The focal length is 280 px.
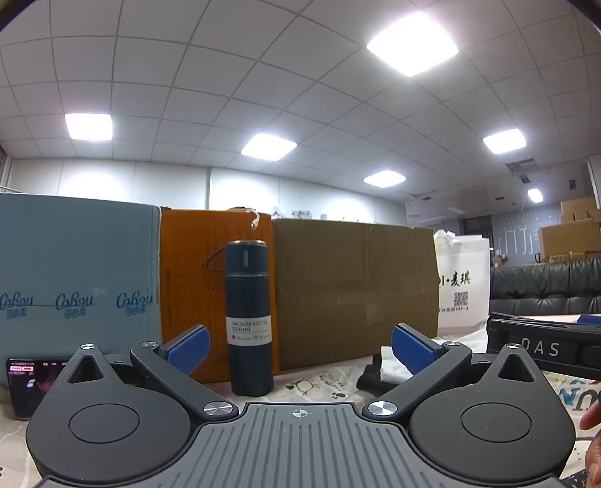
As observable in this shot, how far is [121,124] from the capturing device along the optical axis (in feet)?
8.04

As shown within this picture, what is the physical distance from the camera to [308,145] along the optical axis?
11.568 ft

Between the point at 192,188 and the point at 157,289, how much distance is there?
3.89m

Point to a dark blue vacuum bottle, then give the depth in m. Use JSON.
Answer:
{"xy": [249, 319], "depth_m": 0.372}

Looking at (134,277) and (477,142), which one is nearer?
(134,277)

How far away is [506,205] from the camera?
5.07 m

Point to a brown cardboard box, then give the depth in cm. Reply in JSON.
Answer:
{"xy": [356, 288], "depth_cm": 54.9}

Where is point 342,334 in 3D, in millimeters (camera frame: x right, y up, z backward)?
(79, -149, -530)

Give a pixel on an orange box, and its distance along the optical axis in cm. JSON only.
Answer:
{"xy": [192, 270], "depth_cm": 40.0}

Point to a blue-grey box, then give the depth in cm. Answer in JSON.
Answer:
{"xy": [75, 277], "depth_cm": 26.5}

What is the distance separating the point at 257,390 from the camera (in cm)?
36.0

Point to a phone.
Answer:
(30, 378)

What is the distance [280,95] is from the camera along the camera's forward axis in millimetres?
2411

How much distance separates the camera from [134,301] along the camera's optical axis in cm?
32.2

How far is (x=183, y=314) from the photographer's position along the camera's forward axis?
39.6cm

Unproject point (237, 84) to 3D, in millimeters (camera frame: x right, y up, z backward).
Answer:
(-593, 1602, -2180)

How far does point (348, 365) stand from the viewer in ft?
1.61

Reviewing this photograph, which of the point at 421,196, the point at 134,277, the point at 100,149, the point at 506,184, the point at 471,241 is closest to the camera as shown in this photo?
the point at 134,277

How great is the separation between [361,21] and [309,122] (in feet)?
5.18

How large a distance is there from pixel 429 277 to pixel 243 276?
1.499 feet

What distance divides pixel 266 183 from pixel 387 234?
409.6cm

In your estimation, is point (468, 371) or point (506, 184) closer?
point (468, 371)
